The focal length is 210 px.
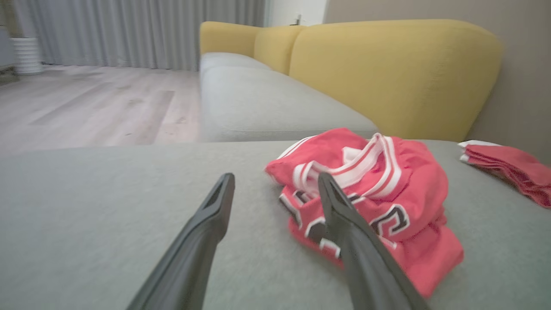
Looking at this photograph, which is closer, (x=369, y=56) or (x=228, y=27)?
(x=369, y=56)

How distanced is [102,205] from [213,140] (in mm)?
375

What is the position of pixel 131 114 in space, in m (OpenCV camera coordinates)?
(-0.996, -0.345, 1.424)

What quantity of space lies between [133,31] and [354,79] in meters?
3.303

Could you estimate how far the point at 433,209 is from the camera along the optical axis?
188mm

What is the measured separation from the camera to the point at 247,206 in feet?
0.742

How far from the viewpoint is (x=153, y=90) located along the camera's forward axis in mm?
2009

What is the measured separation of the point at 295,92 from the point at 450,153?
1.940ft

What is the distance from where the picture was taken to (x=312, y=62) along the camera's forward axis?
1.217m

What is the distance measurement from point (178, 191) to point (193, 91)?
7.112ft

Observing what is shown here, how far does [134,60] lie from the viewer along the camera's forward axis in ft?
9.646

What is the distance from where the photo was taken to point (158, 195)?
22.8 centimetres

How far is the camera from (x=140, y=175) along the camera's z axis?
0.259 m

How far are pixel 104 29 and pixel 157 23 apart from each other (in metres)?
0.689

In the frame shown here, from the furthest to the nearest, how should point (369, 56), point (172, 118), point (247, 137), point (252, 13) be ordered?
point (252, 13), point (172, 118), point (369, 56), point (247, 137)

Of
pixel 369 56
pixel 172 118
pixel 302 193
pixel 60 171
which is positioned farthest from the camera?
pixel 172 118

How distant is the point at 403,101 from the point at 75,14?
3872 millimetres

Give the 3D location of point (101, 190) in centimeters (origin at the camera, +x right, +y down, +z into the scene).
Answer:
(-19.3, 2.9, 22.8)

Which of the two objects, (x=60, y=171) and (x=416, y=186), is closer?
(x=416, y=186)

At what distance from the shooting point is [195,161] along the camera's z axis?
11.88 inches

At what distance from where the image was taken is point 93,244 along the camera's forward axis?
170 mm

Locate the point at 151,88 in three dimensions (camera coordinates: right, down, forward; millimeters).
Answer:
(-1244, -763, 2082)
